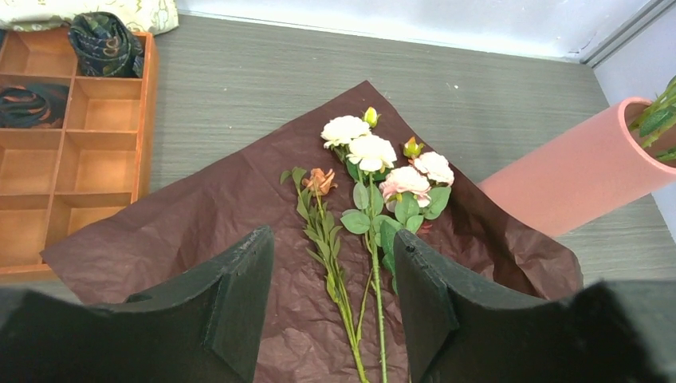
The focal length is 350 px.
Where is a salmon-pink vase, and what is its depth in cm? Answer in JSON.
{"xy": [590, 171], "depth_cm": 34.6}
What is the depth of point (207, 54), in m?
0.57
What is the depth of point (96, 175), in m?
0.45
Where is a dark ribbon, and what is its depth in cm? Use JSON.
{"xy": [106, 45], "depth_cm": 43.8}
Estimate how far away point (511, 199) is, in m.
0.44
